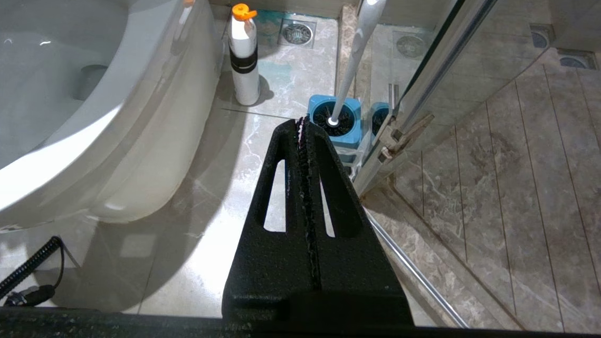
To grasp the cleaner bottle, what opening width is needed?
~57 millimeters
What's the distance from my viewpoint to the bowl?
~553 millimeters
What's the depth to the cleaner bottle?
~687 millimeters
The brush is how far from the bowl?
~527 millimeters
